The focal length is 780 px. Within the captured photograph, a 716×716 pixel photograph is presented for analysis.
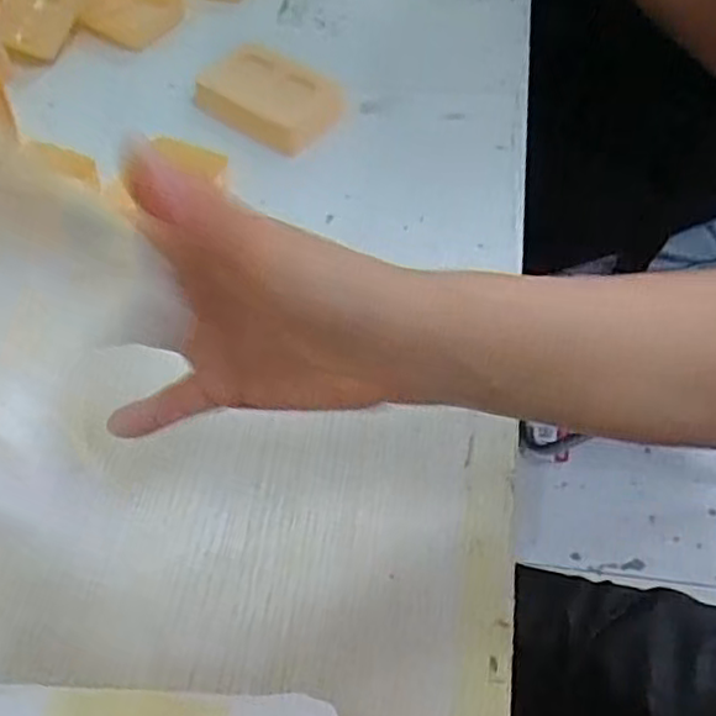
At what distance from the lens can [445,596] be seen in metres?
0.372

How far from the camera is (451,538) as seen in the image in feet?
1.271

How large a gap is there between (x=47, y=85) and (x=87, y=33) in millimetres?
69

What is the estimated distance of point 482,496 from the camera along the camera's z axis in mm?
398

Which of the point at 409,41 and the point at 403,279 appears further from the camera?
the point at 409,41

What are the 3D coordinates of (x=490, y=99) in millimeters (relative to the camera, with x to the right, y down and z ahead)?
(94, -183, 562)

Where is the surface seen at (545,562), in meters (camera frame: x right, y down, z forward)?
(0.269, 0.296, 1.125)

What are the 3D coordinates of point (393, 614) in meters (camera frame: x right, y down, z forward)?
(0.017, 0.123, 0.370)

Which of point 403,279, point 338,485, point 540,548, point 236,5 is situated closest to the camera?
point 403,279

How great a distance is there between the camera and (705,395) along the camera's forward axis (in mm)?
313

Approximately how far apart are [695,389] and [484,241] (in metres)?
0.211

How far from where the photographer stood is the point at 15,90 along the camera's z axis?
0.592 metres

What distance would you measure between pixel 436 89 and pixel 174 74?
0.200 meters

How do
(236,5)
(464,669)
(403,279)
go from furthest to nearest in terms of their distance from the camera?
(236,5) → (464,669) → (403,279)

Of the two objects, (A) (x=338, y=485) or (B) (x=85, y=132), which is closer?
(A) (x=338, y=485)

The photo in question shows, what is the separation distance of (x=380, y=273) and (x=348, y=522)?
0.172m

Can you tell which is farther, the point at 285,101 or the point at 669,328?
the point at 285,101

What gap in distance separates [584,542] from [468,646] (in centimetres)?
81.8

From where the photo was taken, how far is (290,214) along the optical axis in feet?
1.678

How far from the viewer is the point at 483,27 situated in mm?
606

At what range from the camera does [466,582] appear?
1.232 feet

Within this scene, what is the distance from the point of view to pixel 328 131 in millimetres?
542

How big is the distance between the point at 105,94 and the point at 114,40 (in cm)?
7.3
